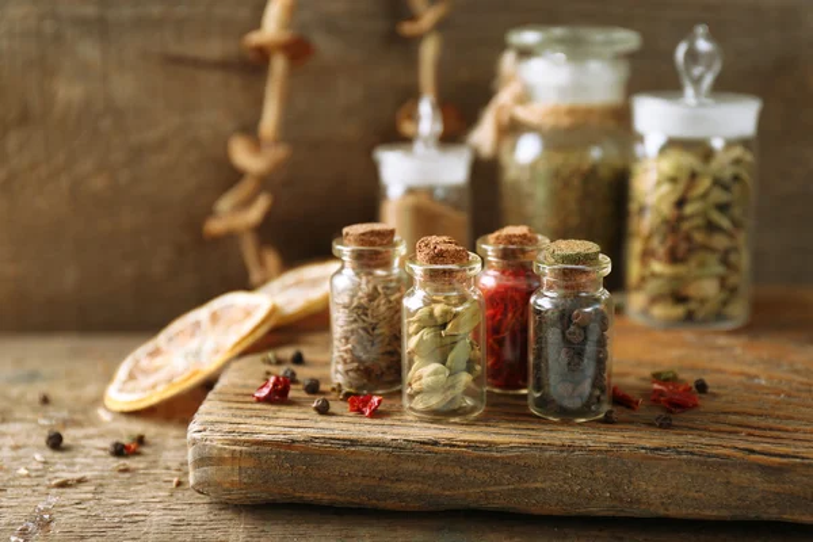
Question: Can you tell how far the dried orange slice near (x=190, y=350) is from the camera?
Answer: Roughly 512 millimetres.

Question: Range to the glass bottle near (x=691, y=199)?
Answer: Roughly 524 millimetres.

Question: What's the distance to the spice in glass bottle near (x=443, y=332) from the camera position?
Answer: Roughly 434 millimetres.

Question: If you stretched a string from point (x=678, y=29) straight to the spice in glass bottle near (x=443, y=332), how long would it be?
Answer: Roughly 228 millimetres.

Question: Where along the depth axis is the cork stopper near (x=572, y=252), counting from the camera?
Answer: Roughly 433 millimetres.

